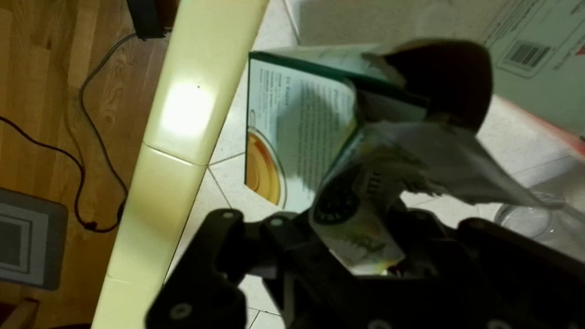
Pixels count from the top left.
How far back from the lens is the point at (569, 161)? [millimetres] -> The camera is 301 millimetres from the point at (569, 161).
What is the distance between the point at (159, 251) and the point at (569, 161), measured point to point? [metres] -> Around 0.386 metres, point to point.
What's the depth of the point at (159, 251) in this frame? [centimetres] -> About 32.1 centimetres from the camera.
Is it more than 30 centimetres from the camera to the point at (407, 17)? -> No.
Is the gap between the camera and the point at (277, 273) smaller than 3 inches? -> No.
